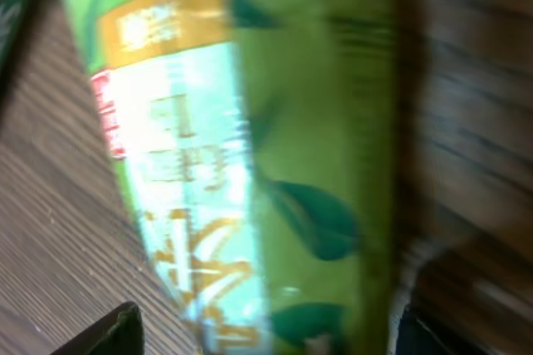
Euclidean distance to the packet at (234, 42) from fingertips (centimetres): 7
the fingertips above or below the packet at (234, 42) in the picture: below
